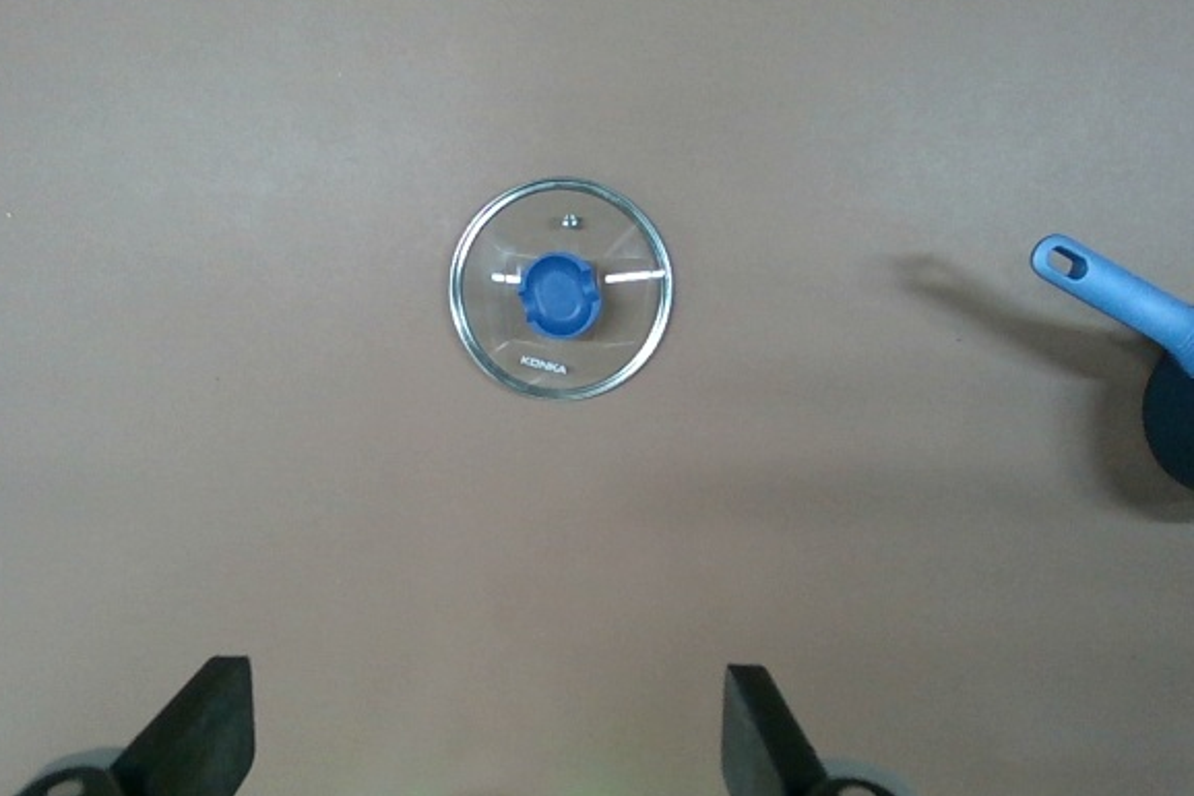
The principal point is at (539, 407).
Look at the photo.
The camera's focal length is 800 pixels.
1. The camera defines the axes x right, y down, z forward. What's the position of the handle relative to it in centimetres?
(35.3, -9.4, 52.5)
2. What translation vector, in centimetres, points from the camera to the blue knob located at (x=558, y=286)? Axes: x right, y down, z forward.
(1.4, -8.7, 57.6)
